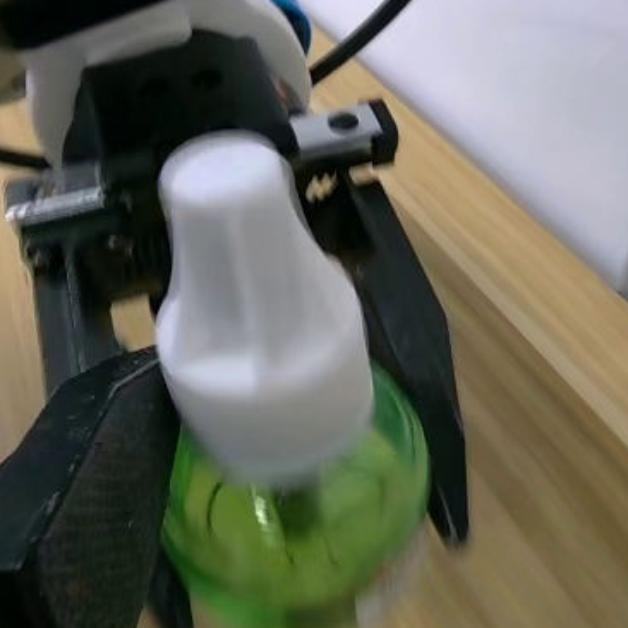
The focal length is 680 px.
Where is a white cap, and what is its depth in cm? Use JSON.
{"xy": [259, 328], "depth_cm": 7.9}
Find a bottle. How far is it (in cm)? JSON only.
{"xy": [302, 465], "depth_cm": 9.0}
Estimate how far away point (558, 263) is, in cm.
32.6
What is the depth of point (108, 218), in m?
0.125
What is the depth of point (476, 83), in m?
0.398
